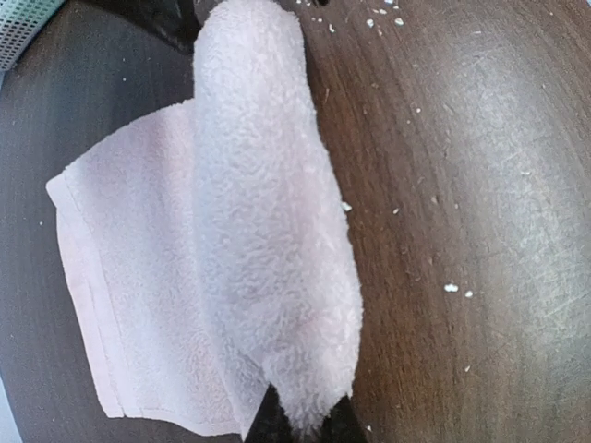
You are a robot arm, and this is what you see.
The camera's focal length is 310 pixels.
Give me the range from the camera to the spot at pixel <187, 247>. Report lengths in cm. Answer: Roughly 13.2 cm from the viewpoint.
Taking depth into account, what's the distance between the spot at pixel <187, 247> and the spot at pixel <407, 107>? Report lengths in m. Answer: Around 0.110 m, point to point.
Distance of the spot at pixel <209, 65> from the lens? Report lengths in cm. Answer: Roughly 8.1 cm from the viewpoint.
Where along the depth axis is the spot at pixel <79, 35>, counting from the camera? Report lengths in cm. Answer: The spot at pixel <79, 35> sits about 22.4 cm away.
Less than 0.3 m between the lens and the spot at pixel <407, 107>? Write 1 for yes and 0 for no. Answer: 1
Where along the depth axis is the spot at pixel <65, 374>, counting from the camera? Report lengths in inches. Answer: The depth is 7.4 in.
